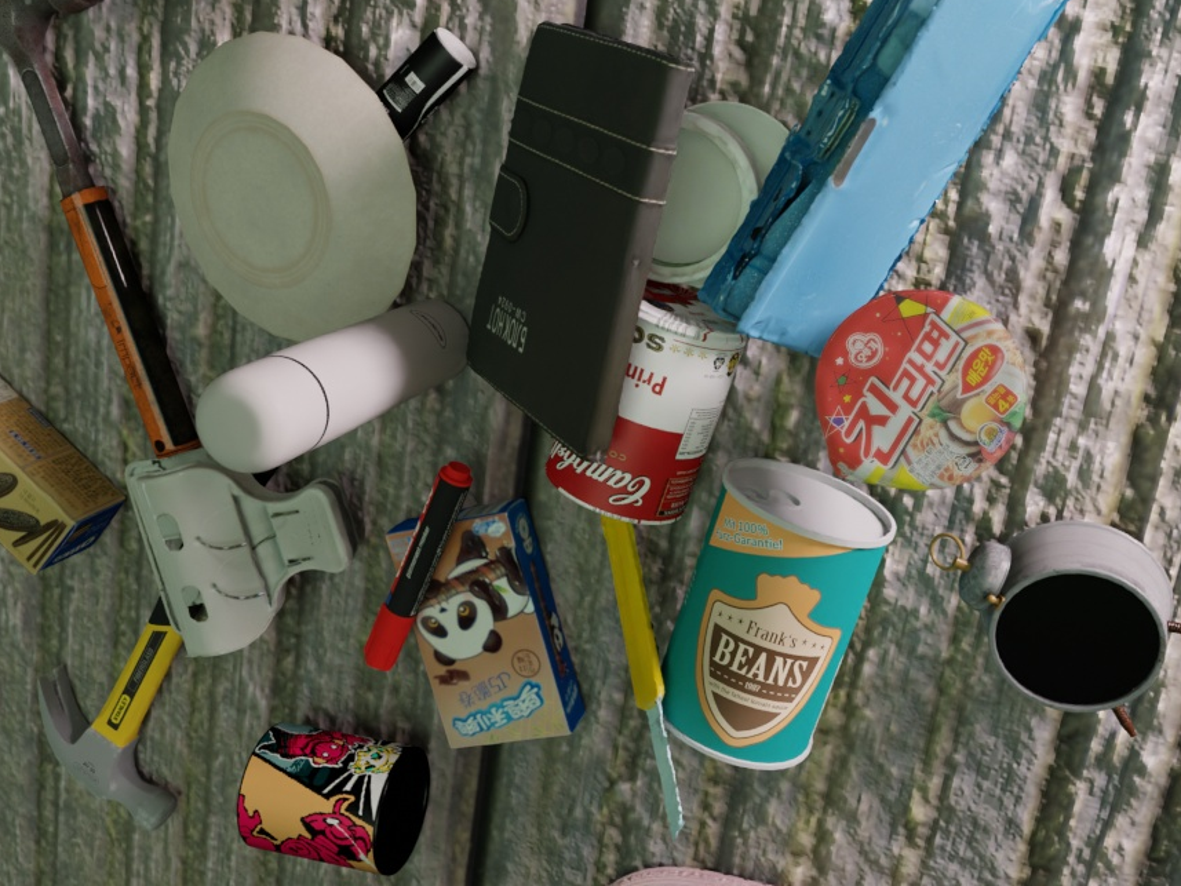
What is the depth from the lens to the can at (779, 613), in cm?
71.8
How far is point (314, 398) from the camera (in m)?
0.657
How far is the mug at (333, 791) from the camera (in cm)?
84.8
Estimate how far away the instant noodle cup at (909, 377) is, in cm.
65.8
